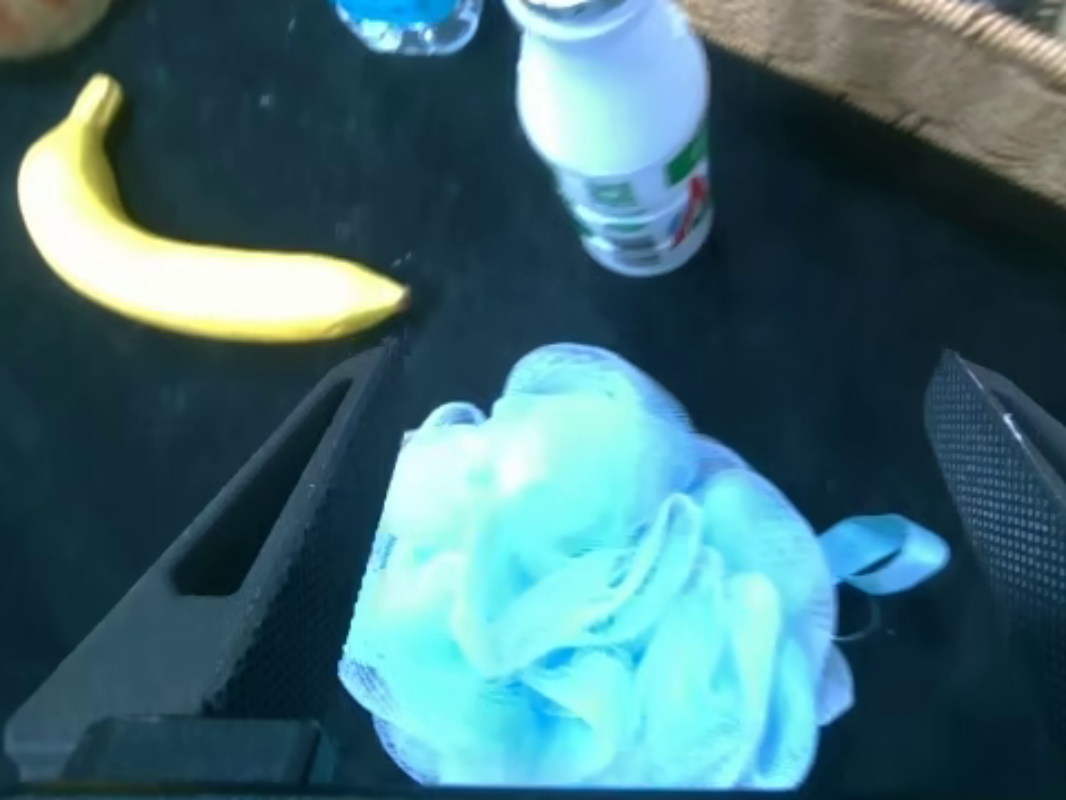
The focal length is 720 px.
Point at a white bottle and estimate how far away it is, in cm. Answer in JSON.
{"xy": [614, 90], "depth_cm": 16.7}
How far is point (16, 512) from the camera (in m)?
0.312
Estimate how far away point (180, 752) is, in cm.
6.9
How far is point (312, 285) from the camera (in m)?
0.276
